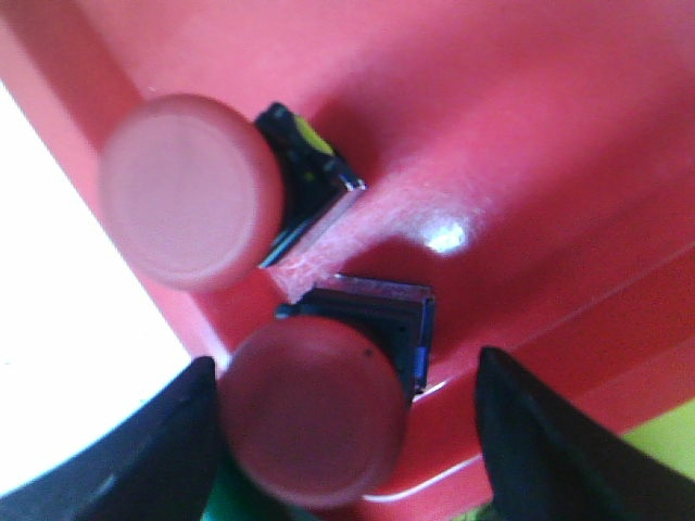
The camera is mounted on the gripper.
How far apart are the jaw tips and the red button at (312,396)? A rough figure will do. 21 mm
How far apart are the jaw tips and the red tray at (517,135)? A rough figure will do. 88 mm
